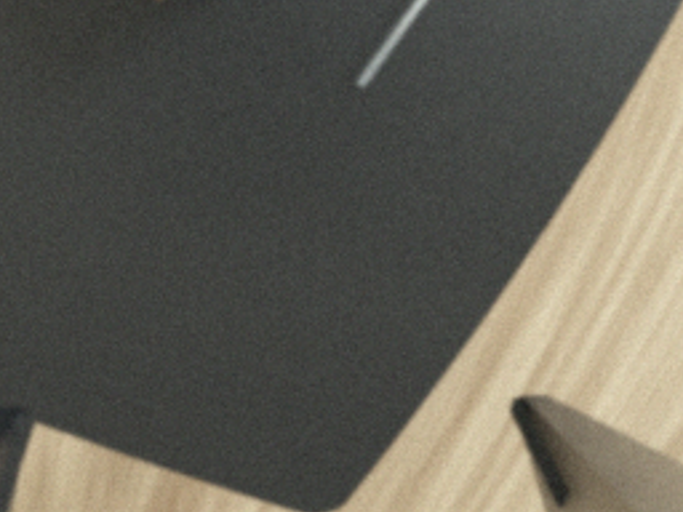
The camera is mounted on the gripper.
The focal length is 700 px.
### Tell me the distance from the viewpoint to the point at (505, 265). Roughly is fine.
The camera is 26 cm from the point at (505, 265).

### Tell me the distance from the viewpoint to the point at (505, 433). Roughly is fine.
The camera is 30 cm from the point at (505, 433).

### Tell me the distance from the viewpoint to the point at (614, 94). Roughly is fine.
The camera is 24 cm from the point at (614, 94).

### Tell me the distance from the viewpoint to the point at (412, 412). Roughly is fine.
The camera is 29 cm from the point at (412, 412).

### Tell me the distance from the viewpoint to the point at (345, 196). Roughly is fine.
The camera is 24 cm from the point at (345, 196).

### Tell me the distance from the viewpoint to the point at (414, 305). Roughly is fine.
The camera is 26 cm from the point at (414, 305).

